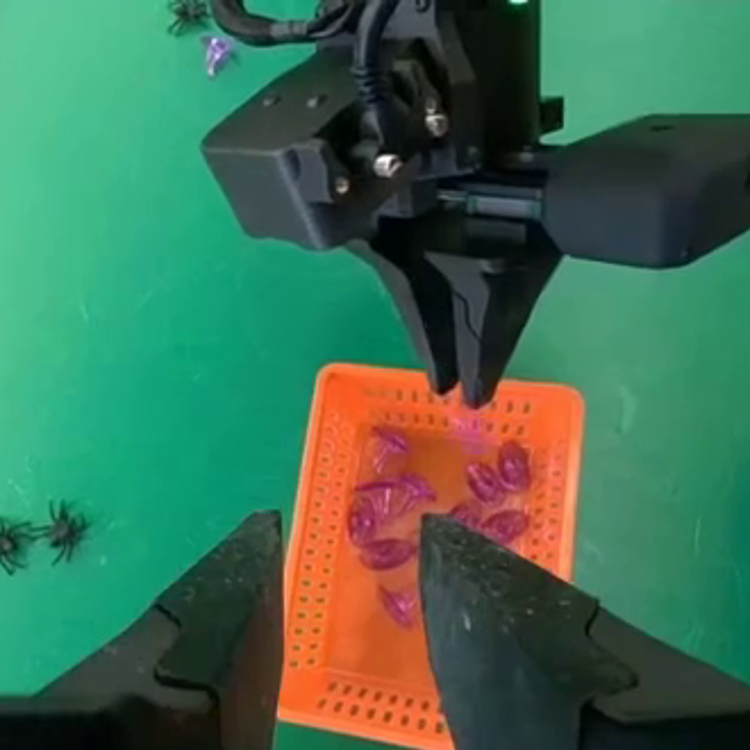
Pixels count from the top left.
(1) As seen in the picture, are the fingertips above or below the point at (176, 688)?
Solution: In the picture, the fingertips are above the point at (176, 688).
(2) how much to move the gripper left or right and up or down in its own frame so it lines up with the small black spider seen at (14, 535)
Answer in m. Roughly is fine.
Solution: Move the gripper 0.16 meters left and 0.14 meters down.
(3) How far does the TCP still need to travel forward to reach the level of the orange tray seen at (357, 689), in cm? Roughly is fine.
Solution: Approx. 18 centimeters.
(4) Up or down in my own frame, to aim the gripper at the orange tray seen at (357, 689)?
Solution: For pointing at the orange tray seen at (357, 689), the required vertical shift in the end effector's frame is down.
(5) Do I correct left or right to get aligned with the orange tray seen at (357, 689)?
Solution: For the orange tray seen at (357, 689), it's right.
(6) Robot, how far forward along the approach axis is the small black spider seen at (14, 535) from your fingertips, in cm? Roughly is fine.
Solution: 26 centimeters or so.
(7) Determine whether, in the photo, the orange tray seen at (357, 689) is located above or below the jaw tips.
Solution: The orange tray seen at (357, 689) appears below the jaw tips in the photo.
